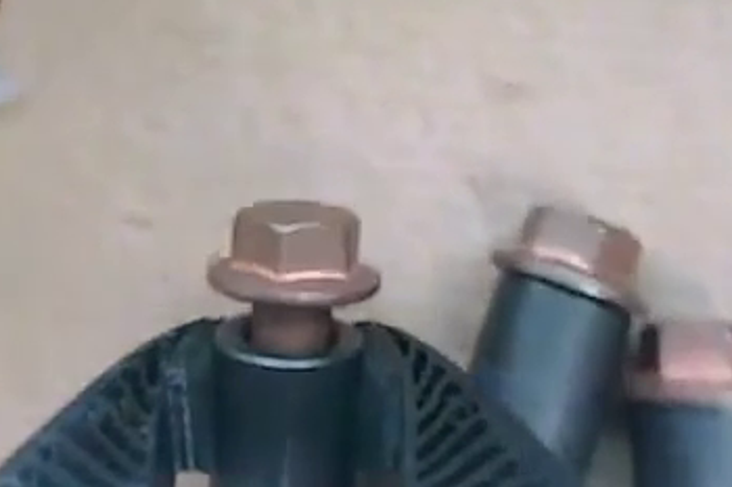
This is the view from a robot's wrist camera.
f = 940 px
Operator: Please work out how wide the copper bolt @ (565, 247) is. (in centimetres)
Robot: 1.1 cm
Operator: wondering how long the copper bolt @ (565, 247) is
(A) 1.7 cm
(B) 3.2 cm
Robot: A
